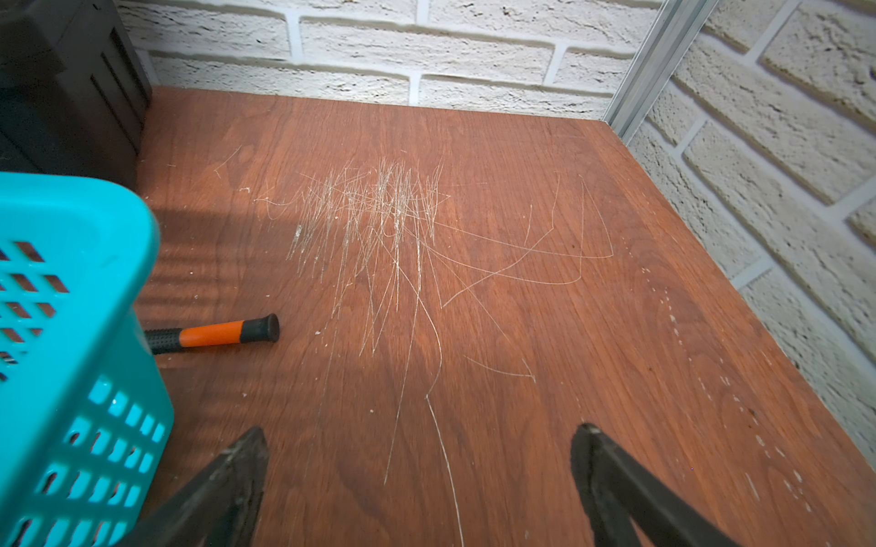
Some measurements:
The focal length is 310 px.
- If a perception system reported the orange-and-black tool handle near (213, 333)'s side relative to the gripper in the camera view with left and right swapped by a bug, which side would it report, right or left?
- right
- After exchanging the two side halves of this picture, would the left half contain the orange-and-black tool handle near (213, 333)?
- no
